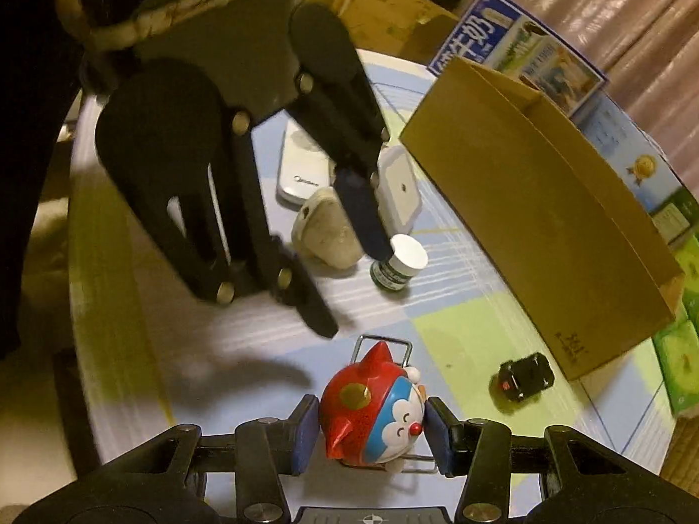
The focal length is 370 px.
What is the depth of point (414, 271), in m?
0.253
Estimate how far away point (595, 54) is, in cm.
108.6
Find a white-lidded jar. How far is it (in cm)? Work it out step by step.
Position in the image: (410, 257)
Endpoints: (382, 287), (417, 241)
Size in the image = sqrt((417 - 382)**2 + (287 - 241)**2) = 58 px
Actual size ~ 4.2 cm
Distance from the camera = focal length * actual size / size in the image = 370 * 4.2 / 58 = 26.8 cm
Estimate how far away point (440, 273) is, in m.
0.314
